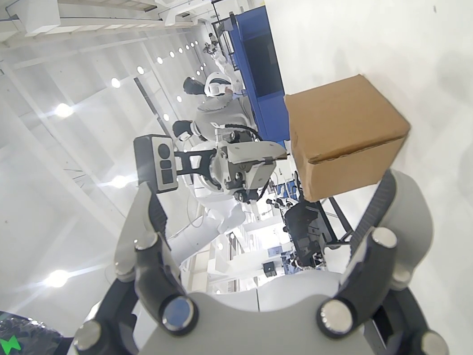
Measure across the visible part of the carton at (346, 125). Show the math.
Physical size ~ 10.4 cm
Edge pixels: (334, 82), (364, 185)
Apparent size = sqrt((364 - 334)**2 + (185 - 82)**2) = 107 px
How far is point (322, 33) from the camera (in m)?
0.27
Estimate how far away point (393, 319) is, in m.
0.07
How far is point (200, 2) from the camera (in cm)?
610.6
